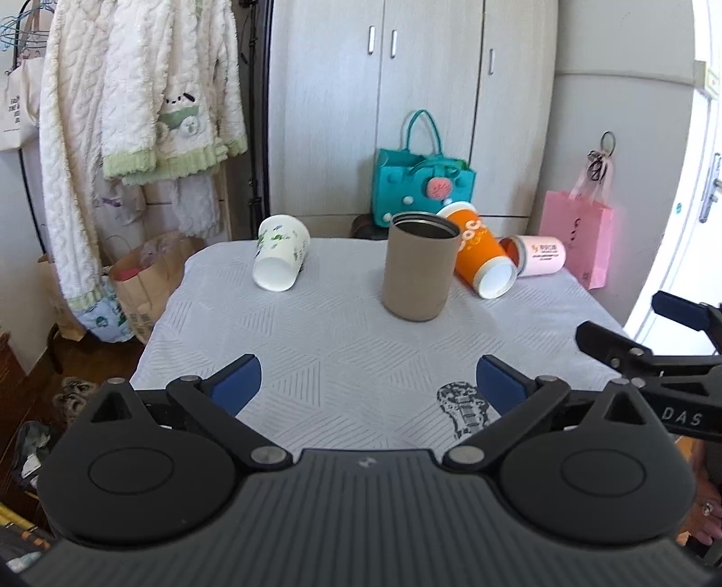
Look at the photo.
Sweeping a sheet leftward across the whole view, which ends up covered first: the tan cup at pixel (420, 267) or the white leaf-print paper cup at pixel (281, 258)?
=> the tan cup
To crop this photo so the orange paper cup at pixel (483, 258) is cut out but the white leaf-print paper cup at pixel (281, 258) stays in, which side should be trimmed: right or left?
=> right
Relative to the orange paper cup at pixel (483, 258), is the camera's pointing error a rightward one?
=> no
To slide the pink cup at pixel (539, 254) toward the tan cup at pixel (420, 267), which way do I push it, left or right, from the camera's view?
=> left
